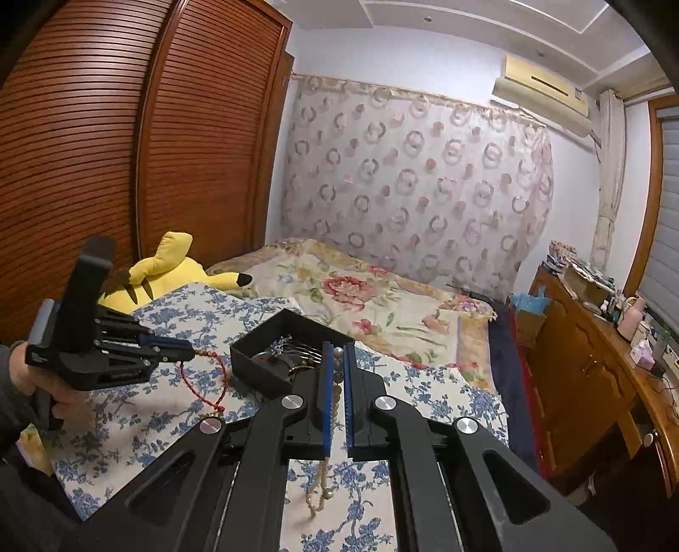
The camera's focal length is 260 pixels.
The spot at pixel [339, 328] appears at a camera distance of 0.94 m.
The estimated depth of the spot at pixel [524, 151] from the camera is 1.45 m.
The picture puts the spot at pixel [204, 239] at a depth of 1.12 m.
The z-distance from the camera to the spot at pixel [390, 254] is 2.19 m.
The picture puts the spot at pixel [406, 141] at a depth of 1.80 m.
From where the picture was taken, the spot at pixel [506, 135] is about 1.47 m away.
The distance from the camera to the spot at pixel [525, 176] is 1.52 m.
